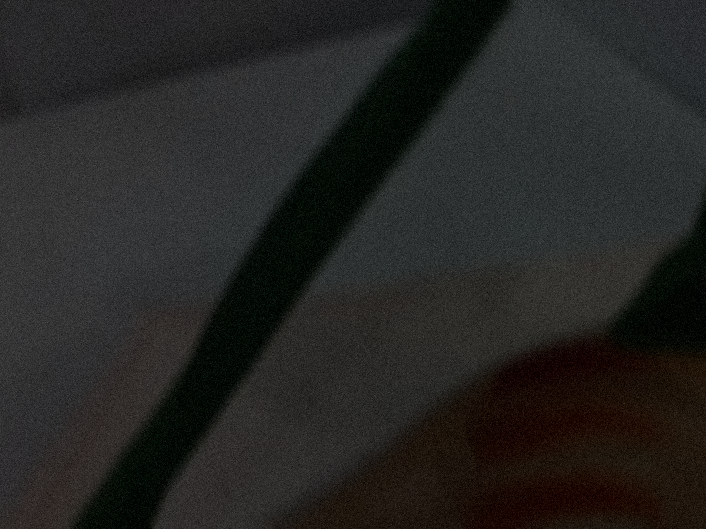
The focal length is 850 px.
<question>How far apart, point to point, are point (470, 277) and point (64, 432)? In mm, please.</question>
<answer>Somewhere around 221 millimetres.</answer>
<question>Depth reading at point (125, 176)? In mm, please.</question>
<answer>About 583 millimetres from the camera.</answer>
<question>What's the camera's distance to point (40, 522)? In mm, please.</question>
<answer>Estimated at 381 millimetres.</answer>
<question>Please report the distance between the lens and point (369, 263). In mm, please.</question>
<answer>494 millimetres from the camera.</answer>
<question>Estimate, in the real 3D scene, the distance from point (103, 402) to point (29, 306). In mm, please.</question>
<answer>92 millimetres or so.</answer>
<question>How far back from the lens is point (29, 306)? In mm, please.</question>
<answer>I'd estimate 488 millimetres.</answer>
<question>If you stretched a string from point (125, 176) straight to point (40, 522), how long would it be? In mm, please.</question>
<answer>Around 265 millimetres.</answer>
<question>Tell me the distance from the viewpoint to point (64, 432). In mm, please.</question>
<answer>418 millimetres or so.</answer>
